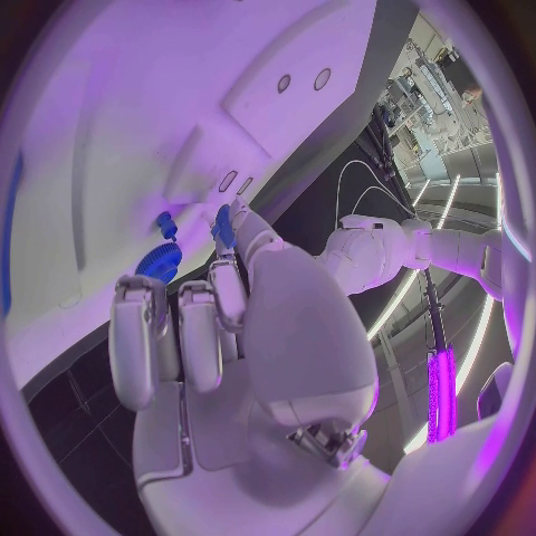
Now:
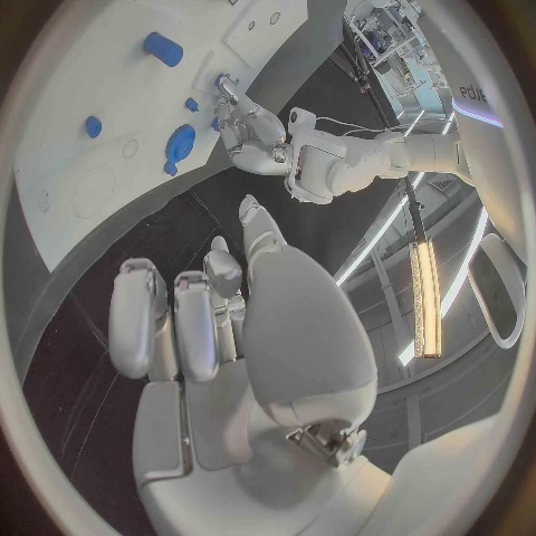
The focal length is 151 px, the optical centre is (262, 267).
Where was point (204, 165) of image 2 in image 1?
[205, 263]
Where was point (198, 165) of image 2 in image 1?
[195, 266]
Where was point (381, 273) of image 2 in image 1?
[388, 352]
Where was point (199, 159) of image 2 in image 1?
[196, 262]
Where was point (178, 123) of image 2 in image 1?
[150, 245]
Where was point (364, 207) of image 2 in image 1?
[376, 294]
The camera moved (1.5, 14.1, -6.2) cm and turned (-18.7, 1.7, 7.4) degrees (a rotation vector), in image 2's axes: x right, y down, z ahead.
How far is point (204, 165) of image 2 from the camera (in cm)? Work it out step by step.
Same point in image 1: (205, 263)
Lens distortion: too large to triangulate
Depth by eye: about 38.8 cm
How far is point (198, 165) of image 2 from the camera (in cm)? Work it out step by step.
Same point in image 1: (195, 266)
Lens distortion: too large to triangulate
Depth by eye: about 35.0 cm
